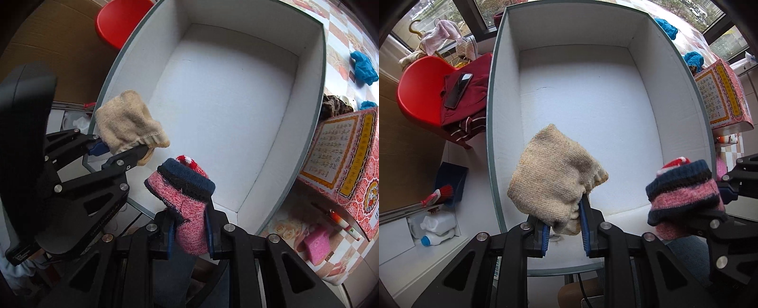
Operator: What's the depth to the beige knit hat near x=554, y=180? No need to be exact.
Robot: 8 cm.
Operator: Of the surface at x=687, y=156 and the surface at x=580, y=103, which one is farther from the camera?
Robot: The surface at x=580, y=103.
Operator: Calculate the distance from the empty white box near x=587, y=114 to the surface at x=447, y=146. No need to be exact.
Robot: 94 cm.
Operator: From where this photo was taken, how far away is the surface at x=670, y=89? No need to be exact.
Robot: 13 cm.
